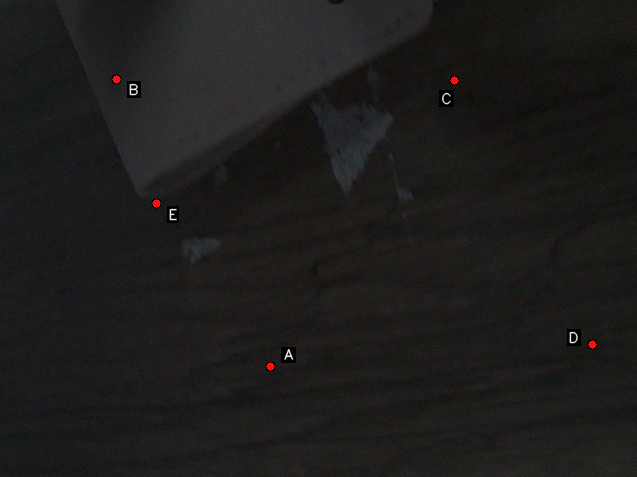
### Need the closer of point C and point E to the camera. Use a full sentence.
In the depth comparison of point C and point E, the closer one is point C.

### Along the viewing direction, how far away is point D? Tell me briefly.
Point D is at a depth of 9.8 centimeters.

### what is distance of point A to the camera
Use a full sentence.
In this image, the depth of point A is roughly 12.8 centimeters.

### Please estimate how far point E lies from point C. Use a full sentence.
The segment joining point E and point C has a length of 7.1 centimeters.

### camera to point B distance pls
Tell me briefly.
Point B is at a depth of 12.3 centimeters.

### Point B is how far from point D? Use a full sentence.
The distance separating point D and point B is roughly 10.1 centimeters.

